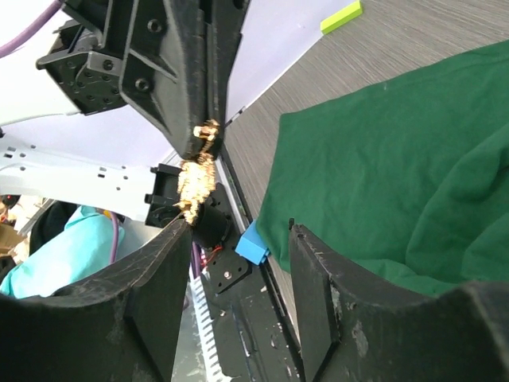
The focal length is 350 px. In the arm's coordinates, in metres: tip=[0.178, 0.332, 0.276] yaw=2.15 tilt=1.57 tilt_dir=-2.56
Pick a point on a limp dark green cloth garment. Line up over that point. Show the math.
Limp dark green cloth garment: at (427, 166)
Spot straight below the gripper: (238, 231)
Offset right in the image ≈ 0.065 m
Offset up in the image ≈ 0.182 m
Image right, in the arm's axes = (cos(yaw), sin(yaw)) = (cos(2.15), sin(2.15)) = (-0.547, 0.837)
Image up, in the arm's axes = (-sin(yaw), cos(yaw)) = (-0.837, -0.547)
Move = offset right · image right + offset up · image up = 0.065 · (-0.547, 0.837) + 0.182 · (-0.837, -0.547) = (-0.188, -0.045) m
Goal = tip + move = (0.178, 0.332) + (-0.188, -0.045) = (-0.010, 0.287) m
Length of the move = √((-0.188)² + (-0.045)²) = 0.193 m
Lined up to begin with (within 0.02 m)? 0.193 ≥ 0.02, so no
